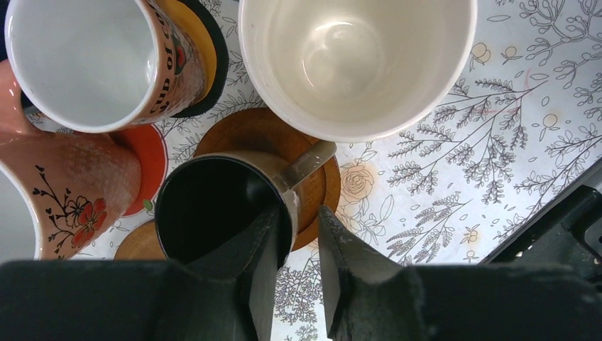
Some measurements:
which way do i move the gripper sideways to get away from the black-rimmed orange coaster at (214, 51)?
a) left
b) right
b) right
Tell me: right or left, which direction moves the gripper away from the brown wooden coaster at (251, 131)?
a) left
b) right
b) right
Would the fingertips undershoot the level of the black-rimmed orange coaster at (214, 51) were the gripper moved 30 centimetres forward along its axis?
a) No
b) Yes
a) No
